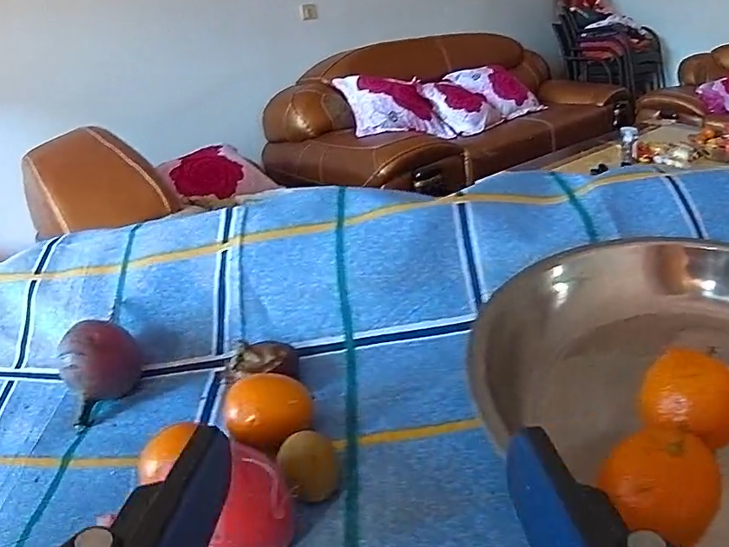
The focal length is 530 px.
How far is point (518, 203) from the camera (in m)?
0.331
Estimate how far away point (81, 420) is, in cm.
27.2
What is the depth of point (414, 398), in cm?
26.4
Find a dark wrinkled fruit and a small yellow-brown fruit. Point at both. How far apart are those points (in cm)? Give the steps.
Dark wrinkled fruit: at (97, 356), depth ≈ 27.1 cm
Small yellow-brown fruit: at (309, 461), depth ≈ 21.0 cm
Offset in the image plane ≈ 13.2 cm
Depth offset = 27.1 − 21.0 = 6.1 cm
Distance = √(offset in the image plane² + depth offset²) = √(13.2² + 6.1²) = 14.5 cm
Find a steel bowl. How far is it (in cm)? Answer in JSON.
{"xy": [565, 344], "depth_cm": 26.9}
